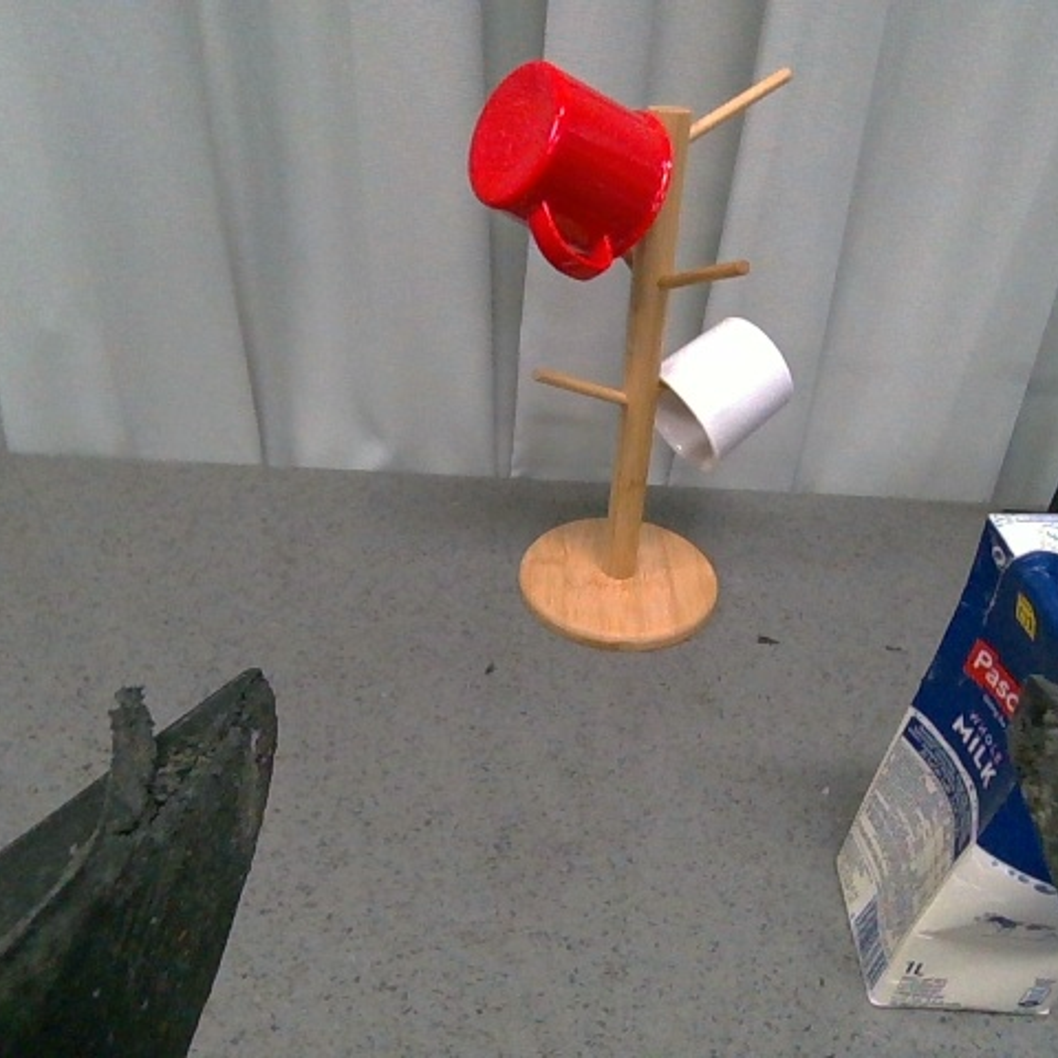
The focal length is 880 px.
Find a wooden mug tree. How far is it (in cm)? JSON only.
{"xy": [629, 441], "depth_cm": 51.0}
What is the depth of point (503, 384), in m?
0.657
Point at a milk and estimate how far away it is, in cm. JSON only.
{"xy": [970, 746], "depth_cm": 31.6}
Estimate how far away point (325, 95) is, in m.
0.546
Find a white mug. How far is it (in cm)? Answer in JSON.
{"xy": [726, 389], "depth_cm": 49.5}
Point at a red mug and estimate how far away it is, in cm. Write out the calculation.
Pixel: (560, 153)
Endpoints: (476, 126), (654, 217)
Size in pixels = √((654 - 476)² + (217 - 126)²) = 200 px
Physical size ≈ 9.2 cm
Distance from the camera = focal length × physical size / size in pixels = 880 × 9.2 / 200 = 40.5 cm
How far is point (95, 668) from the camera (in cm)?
48.9
